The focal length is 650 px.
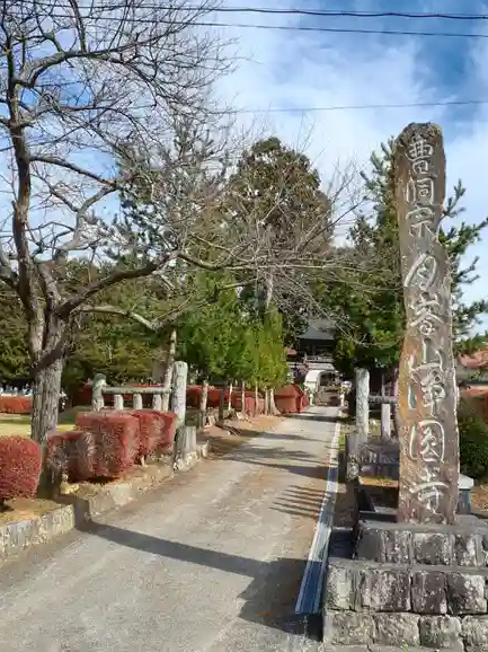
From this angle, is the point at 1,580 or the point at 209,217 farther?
the point at 209,217

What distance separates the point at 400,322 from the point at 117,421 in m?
7.77

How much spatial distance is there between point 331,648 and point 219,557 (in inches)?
98.4

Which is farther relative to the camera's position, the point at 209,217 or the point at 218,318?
the point at 218,318

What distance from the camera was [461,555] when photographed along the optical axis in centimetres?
444

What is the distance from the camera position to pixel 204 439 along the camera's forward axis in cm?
1696

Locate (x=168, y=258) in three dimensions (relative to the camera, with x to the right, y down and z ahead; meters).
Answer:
(-1.00, -0.89, 8.65)

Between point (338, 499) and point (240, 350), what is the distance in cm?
1074

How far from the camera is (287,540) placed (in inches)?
296

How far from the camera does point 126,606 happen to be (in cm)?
515

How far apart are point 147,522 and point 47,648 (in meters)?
3.79

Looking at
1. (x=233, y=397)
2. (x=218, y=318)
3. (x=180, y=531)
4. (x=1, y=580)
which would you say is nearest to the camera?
(x=1, y=580)

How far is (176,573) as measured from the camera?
5991mm

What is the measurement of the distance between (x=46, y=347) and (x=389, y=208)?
27.3 feet

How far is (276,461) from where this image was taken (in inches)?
582

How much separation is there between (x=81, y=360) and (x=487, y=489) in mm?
21787

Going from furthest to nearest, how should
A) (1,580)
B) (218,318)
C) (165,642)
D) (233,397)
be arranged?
(233,397)
(218,318)
(1,580)
(165,642)

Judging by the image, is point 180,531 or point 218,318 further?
point 218,318

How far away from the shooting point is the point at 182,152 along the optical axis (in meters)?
8.66

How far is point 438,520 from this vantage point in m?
4.74

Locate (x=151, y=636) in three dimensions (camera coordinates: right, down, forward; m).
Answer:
(-0.65, 2.18, 4.55)

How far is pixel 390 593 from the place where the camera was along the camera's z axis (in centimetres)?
427

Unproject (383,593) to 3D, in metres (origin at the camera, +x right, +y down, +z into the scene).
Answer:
(0.93, 1.77, 4.27)
